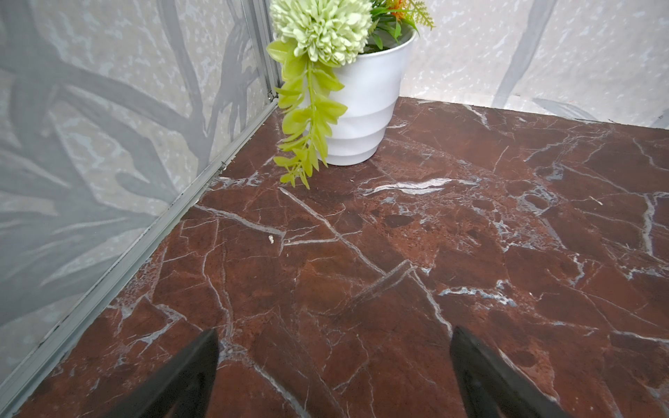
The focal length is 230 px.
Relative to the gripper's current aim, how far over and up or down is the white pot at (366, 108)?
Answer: Right 30 mm; up 68 mm.
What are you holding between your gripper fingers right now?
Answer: You aren't holding anything; your gripper fingers are empty.
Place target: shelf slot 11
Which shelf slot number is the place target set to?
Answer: The place target is set to shelf slot 11.
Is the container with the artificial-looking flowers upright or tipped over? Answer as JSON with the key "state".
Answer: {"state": "upright"}
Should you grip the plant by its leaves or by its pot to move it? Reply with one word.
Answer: Pot
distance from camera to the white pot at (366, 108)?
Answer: About 211 mm.
